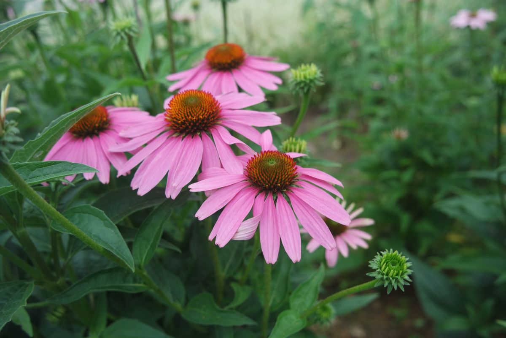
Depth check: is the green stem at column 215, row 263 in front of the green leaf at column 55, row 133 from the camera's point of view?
no

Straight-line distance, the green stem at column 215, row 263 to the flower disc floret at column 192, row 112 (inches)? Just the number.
3.7

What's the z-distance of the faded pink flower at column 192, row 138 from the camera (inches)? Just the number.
12.6

